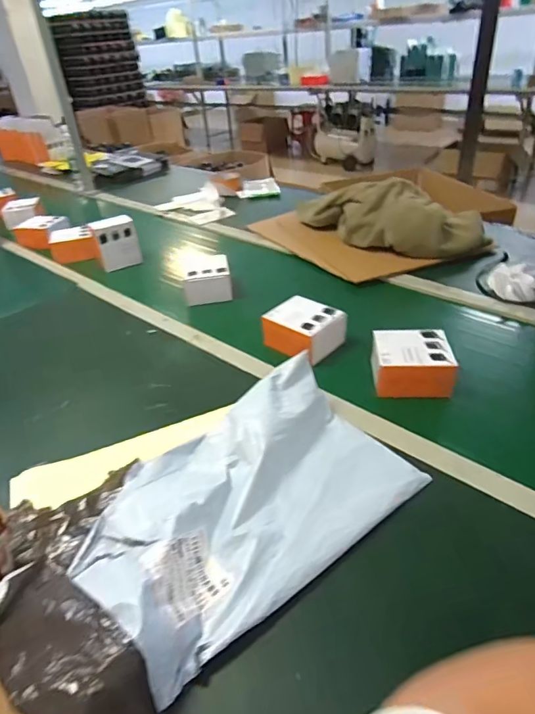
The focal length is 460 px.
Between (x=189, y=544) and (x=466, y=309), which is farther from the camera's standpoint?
(x=466, y=309)

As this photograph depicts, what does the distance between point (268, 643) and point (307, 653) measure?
4.7 centimetres

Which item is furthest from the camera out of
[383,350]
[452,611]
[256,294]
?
[256,294]

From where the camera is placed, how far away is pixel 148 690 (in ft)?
1.234

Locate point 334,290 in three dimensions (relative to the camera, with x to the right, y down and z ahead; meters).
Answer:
(0.155, -0.153, 1.069)

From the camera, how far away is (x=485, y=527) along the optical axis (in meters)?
0.482

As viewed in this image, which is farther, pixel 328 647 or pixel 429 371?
pixel 429 371

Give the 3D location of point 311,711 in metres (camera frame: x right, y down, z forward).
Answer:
(0.049, 0.397, 0.520)

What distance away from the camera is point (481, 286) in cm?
93.8

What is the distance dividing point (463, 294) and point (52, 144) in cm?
188.9

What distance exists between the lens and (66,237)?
1.207 meters

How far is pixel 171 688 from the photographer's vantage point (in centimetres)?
39.1

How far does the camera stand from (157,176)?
182.0 centimetres

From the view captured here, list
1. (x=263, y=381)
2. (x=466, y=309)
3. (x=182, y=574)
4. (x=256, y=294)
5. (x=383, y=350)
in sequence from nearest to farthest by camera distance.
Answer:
(x=182, y=574) → (x=263, y=381) → (x=383, y=350) → (x=466, y=309) → (x=256, y=294)

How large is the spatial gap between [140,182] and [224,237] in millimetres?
797

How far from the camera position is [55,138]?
2.133 meters

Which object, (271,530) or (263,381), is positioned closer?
(271,530)

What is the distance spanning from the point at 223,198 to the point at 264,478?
111.9cm

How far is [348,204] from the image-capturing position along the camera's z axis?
1125 mm

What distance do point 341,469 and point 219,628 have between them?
0.229 meters

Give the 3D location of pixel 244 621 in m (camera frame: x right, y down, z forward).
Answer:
(-0.021, 0.247, 0.434)

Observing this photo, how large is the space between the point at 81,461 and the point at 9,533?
0.422 metres

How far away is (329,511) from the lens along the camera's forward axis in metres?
0.526
